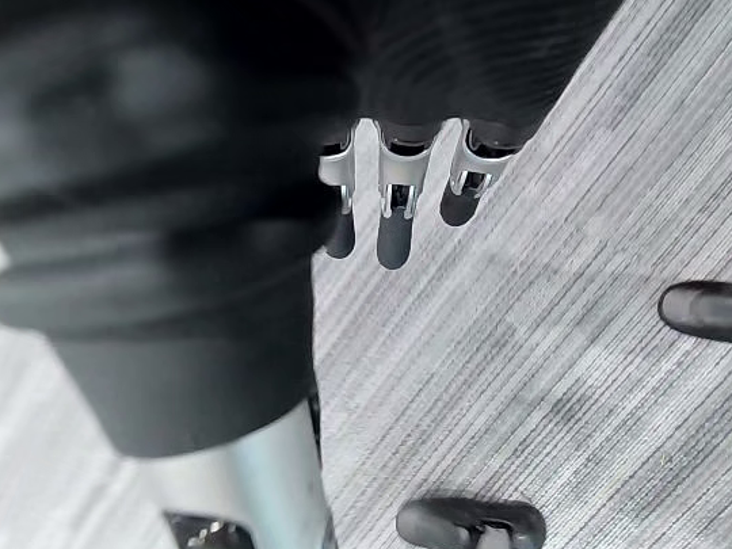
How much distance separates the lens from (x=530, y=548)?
0.501 meters

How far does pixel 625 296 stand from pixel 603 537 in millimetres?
289

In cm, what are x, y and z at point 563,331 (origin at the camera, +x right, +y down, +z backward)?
(24.7, 7.1, -51.2)

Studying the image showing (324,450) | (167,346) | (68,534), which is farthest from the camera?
(68,534)

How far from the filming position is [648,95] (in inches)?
19.82

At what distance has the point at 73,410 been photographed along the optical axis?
0.908 metres

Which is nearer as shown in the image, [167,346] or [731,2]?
[167,346]

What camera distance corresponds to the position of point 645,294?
48.7 centimetres

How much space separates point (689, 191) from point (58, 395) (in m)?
1.242

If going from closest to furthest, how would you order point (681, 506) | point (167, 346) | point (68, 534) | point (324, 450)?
point (167, 346) → point (681, 506) → point (324, 450) → point (68, 534)

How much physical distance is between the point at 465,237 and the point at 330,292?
0.724ft

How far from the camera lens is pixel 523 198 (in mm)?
543

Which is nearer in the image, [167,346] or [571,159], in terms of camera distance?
[167,346]

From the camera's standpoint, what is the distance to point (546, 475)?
50.7 centimetres

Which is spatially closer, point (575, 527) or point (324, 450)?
point (575, 527)

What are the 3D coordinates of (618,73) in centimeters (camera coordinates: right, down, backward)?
(32.0, -25.5, -51.8)

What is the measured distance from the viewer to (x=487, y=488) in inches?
20.73

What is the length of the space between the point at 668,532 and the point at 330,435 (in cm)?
43.3

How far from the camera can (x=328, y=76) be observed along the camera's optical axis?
4.8 cm

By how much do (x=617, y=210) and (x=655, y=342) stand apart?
0.163m

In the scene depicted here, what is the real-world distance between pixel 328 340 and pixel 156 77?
23.72 inches

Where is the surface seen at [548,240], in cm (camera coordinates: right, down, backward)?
(23.4, -4.4, -52.7)

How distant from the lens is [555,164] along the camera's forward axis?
53.3 centimetres
